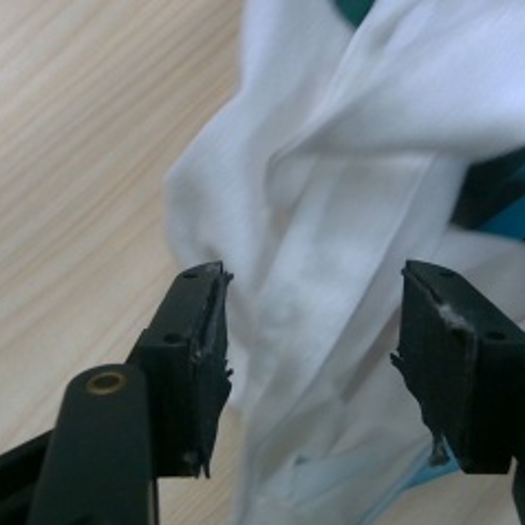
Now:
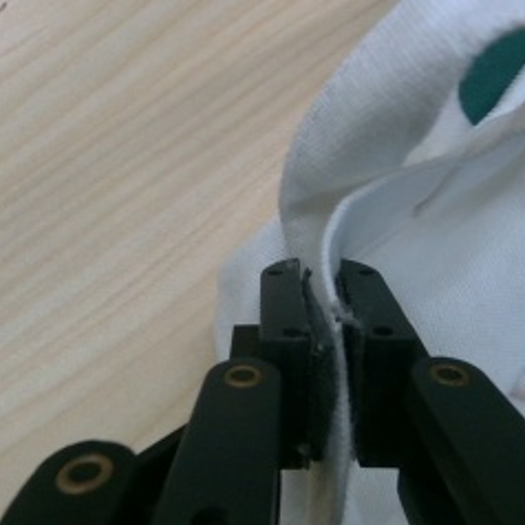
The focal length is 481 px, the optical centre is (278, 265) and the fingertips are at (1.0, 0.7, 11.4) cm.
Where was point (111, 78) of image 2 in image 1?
[58, 53]
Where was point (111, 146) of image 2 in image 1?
[62, 107]
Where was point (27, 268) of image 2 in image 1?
[3, 209]
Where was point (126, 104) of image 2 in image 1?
[73, 72]
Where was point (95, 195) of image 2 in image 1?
[53, 146]
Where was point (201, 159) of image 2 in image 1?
[140, 107]
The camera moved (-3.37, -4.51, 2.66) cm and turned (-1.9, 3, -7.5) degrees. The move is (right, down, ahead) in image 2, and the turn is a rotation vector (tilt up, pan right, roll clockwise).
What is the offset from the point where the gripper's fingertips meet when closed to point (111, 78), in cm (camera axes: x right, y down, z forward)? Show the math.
In image 1: (58, 53)
Lens distortion: small
Without the rotation = (58, 53) rotated by (1.9, -3, 7.5) degrees = (55, -2)
Parallax in y = -2 − 78 = -80 px
Pixels from centre = -2 − 265 = -267 px
Depth = (focal length × move down − pixels from centre × move ahead) / parallax = (481 × (-4.51) − (-267) × 2.66) / (-80) = (-2169.31 − (-710.22)) / (-80) = -1459.09 / (-80) = 18.2 cm
Right of the camera = (x − centre x) × depth / focal length = (111 − 278) × 18.2 / 481 = -6.3 cm
Down from the camera = (y − centre y) × depth / focal length = (78 − 265) × 18.2 / 481 = -7.1 cm
Offset = (right, down, depth) − fingertips = (-6.3, -7.1, 18.2) − (1.0, 0.7, 11.4) = (-7.3, -7.8, 6.8) cm
Between the fingers? no
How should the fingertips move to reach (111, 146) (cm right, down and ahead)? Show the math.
In image 1: (62, 107)
Lens distortion: small
Without the rotation = (62, 107) rotated by (1.9, -3, 7.5) degrees = (53, 55)
Parallax in y = 55 − 146 = -91 px
Pixels from centre = 55 − 265 = -210 px
Depth = (focal length × move down − pixels from centre × move ahead) / parallax = (481 × (-4.51) − (-210) × 2.66) / (-91) = (-2169.31 − (-558.6)) / (-91) = -1610.71 / (-91) = 17.7 cm
Right of the camera = (x − centre x) × depth / focal length = (111 − 278) × 17.7 / 481 = -6.1 cm
Down from the camera = (y − centre y) × depth / focal length = (146 − 265) × 17.7 / 481 = -4.4 cm
Offset = (right, down, depth) − fingertips = (-6.1, -4.4, 17.7) − (1.0, 0.7, 11.4) = (-7.1, -5.1, 6.3) cm
Between the fingers? no
